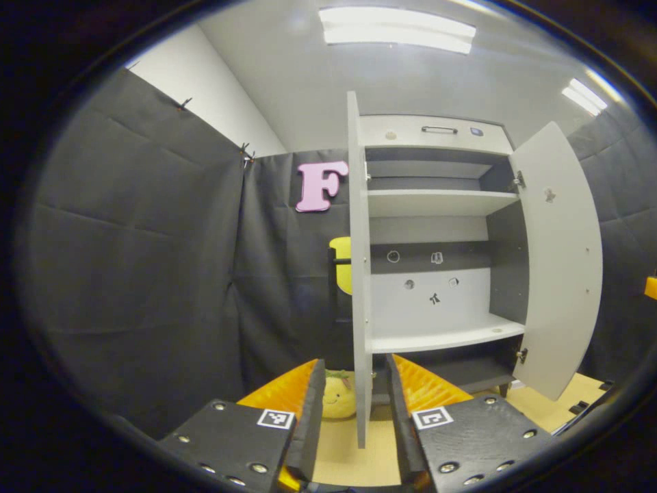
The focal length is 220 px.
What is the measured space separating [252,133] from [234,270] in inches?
66.08

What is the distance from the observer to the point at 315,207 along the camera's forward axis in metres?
1.168

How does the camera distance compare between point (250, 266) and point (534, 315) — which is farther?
point (250, 266)

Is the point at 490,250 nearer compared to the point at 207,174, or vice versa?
the point at 490,250

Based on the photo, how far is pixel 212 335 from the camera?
33.95 inches

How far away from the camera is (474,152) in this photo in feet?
1.609

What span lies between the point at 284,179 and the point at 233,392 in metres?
1.409

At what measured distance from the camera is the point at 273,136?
2.401 meters

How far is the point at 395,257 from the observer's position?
77.6cm

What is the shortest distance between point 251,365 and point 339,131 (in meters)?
2.930

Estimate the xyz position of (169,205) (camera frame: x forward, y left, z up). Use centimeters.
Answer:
(71.5, 66.2, 18.9)

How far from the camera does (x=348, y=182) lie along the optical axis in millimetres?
1149

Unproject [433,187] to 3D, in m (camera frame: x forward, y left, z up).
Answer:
(0.771, -0.413, 0.272)

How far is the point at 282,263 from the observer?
114.3 cm

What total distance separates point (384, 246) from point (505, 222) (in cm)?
46.1

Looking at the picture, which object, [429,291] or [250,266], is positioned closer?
[429,291]

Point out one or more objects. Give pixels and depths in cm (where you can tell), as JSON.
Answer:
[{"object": "handle", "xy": [439, 129], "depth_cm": 50.4}, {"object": "shoe cabinet", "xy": [436, 205]}, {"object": "yellow plush toy", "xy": [339, 397], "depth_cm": 55.6}, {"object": "wooden floor", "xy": [340, 459]}]

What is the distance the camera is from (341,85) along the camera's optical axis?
1.636 metres
